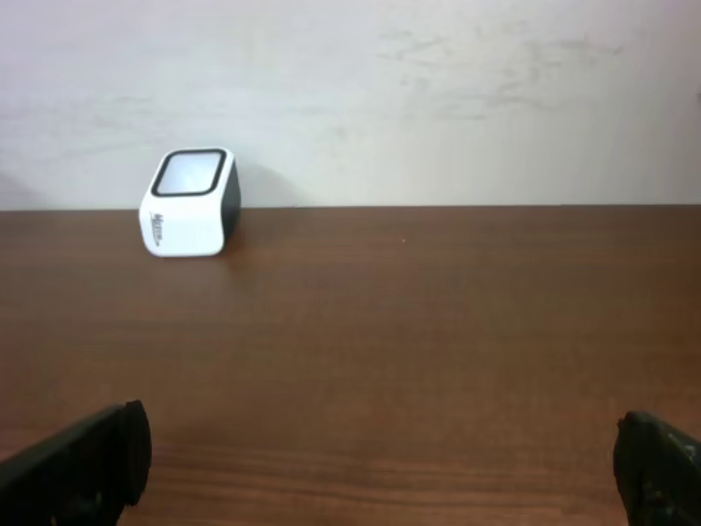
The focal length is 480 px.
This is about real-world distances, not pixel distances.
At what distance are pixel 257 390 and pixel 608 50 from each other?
20.13 inches

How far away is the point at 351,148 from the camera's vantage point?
23.55 inches

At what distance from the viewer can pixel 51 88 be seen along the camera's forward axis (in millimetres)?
600

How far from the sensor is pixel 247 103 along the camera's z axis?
584 millimetres

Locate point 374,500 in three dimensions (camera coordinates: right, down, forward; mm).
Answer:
(14, 133, 265)

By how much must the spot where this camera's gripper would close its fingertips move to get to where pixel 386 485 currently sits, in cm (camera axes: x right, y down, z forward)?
(1.7, 9.4, 17.8)

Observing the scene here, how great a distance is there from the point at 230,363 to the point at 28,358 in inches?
6.78

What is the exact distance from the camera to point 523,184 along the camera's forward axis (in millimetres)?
598

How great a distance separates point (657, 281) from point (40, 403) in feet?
1.75

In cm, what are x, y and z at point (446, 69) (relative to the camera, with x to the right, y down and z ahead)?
(11.1, -22.3, 54.0)

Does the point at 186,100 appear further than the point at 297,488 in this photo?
Yes

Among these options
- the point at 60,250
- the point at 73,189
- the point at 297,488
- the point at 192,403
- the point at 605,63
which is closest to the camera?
the point at 297,488

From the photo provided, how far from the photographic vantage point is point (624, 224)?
1.796ft

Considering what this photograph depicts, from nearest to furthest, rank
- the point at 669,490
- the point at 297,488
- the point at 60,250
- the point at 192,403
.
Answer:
the point at 669,490, the point at 297,488, the point at 192,403, the point at 60,250

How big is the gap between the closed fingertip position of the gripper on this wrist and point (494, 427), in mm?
236

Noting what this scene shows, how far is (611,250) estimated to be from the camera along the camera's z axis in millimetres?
493

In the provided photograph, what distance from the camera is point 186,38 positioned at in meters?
0.55

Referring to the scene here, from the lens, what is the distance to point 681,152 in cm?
55.7

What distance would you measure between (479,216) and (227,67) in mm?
354

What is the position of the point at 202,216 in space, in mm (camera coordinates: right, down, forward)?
(-156, -49, 509)

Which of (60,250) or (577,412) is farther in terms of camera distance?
(60,250)

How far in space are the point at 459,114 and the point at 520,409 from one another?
1.226 ft

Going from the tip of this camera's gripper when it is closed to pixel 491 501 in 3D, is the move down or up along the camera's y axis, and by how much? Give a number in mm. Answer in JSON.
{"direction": "down", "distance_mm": 98}

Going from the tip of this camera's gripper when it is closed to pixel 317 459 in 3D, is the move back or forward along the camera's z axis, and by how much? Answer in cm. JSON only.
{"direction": "forward", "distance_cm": 19.6}

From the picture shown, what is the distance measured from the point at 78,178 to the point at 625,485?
73.0 centimetres

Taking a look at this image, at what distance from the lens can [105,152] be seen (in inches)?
25.02

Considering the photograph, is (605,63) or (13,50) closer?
(605,63)
